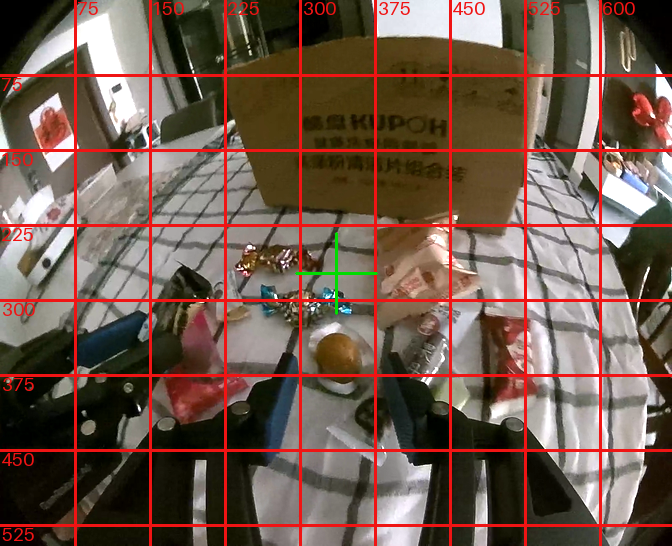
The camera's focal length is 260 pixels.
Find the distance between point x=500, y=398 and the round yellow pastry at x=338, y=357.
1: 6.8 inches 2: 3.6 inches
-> 2
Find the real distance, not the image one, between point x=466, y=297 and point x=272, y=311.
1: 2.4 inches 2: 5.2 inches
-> 2
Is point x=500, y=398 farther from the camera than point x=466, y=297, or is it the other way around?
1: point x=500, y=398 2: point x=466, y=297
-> 2
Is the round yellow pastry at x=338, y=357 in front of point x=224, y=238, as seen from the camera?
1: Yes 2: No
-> 1
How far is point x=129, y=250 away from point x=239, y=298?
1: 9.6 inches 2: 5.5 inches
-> 1
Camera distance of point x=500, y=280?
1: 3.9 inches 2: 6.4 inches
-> 2
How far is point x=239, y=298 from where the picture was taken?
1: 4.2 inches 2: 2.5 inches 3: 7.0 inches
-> 3
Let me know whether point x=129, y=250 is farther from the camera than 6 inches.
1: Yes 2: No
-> 1
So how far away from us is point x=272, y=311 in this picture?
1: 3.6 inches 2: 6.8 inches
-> 2
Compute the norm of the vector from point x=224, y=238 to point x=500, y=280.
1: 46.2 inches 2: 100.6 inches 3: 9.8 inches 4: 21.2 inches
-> 3
